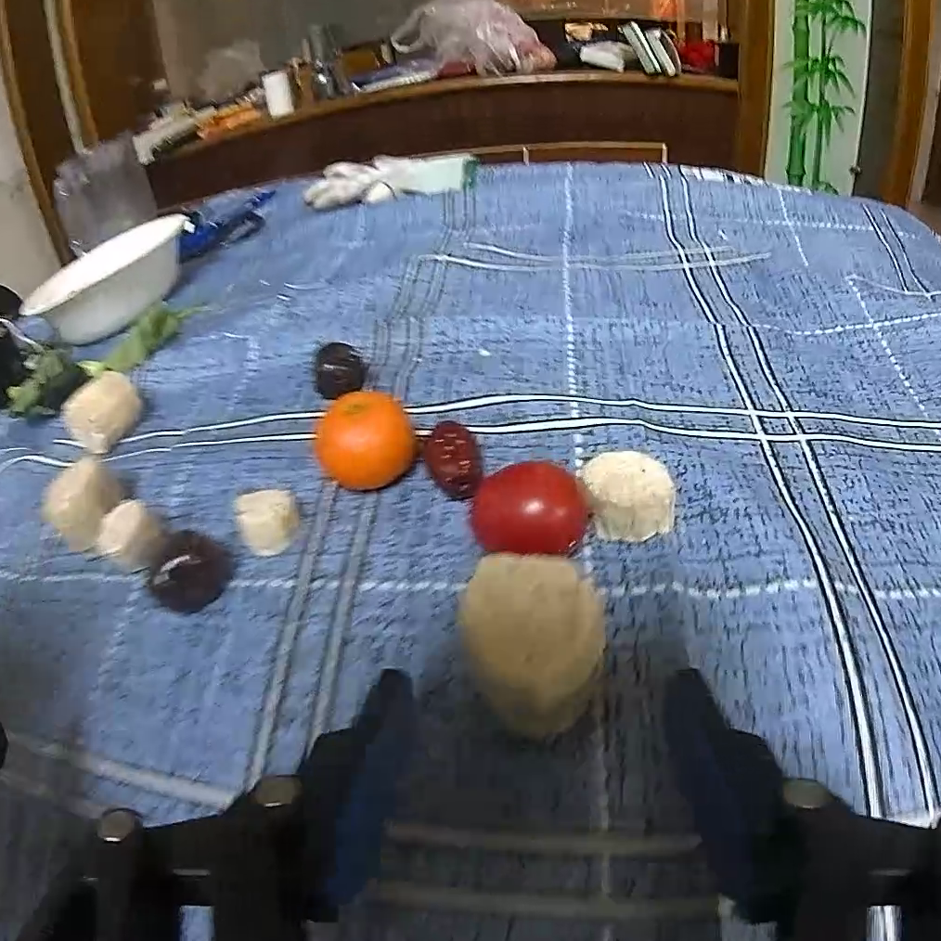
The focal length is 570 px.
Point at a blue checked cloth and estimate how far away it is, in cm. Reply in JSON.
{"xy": [917, 574], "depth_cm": 14.4}
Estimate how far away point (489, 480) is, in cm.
15.1
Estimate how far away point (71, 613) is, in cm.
15.1
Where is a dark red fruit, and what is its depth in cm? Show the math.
Pixel: (531, 508)
Edges: (471, 508), (587, 508)
Apparent size = 587 - 471 = 116 px
Actual size ≈ 3.0 cm
Depth = focal length · actual size / apparent size = 570 · 3.0 / 116 = 14.7 cm
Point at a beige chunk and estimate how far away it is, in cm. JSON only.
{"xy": [531, 616], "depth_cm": 11.2}
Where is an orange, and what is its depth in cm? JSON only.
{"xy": [366, 436], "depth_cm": 16.8}
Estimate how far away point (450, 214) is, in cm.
34.8
